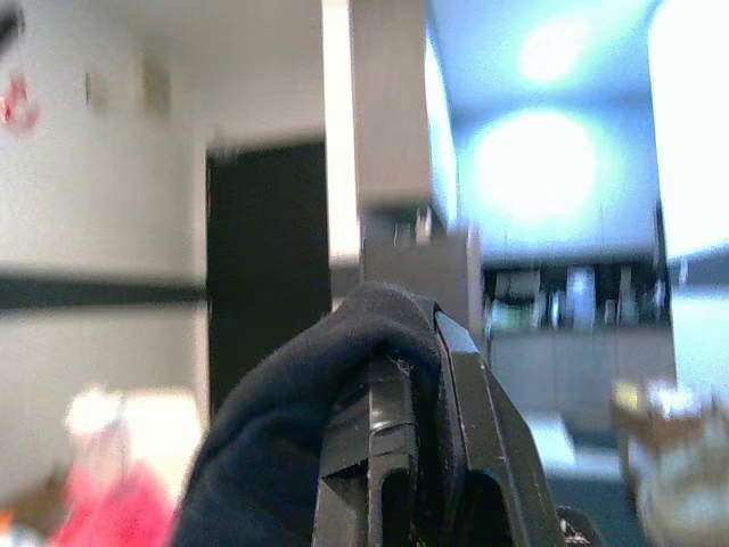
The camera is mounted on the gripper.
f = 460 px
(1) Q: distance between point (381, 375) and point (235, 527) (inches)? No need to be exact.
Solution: About 2 in.
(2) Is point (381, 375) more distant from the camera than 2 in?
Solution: Yes.
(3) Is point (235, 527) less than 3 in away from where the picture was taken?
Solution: No.
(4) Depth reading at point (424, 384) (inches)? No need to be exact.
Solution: About 3 in.
